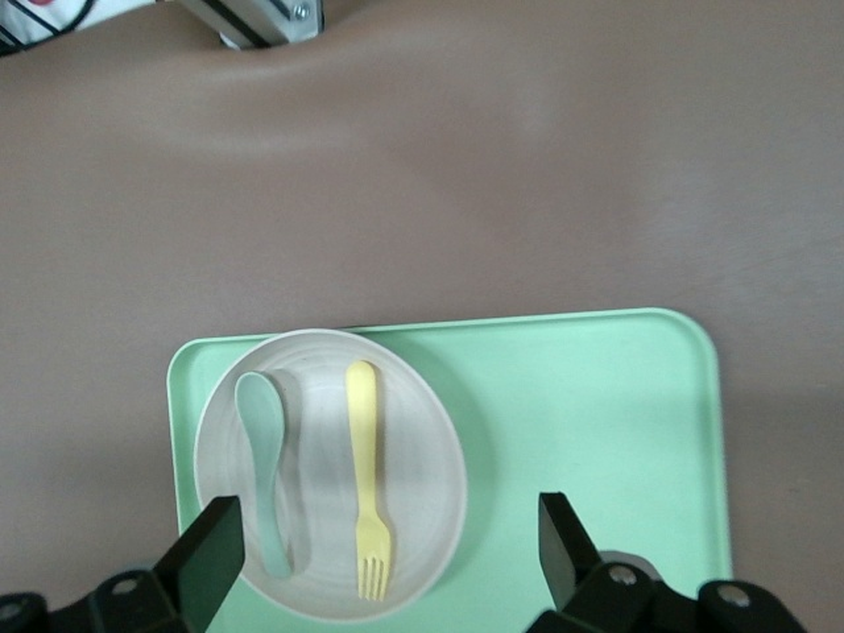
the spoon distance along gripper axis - 19.3 centimetres.
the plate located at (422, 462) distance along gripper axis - 17.8 centimetres.
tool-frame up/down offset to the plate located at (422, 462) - Down 5.9 centimetres.
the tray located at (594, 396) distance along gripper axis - 15.3 centimetres.
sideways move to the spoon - Left 10.3 centimetres.
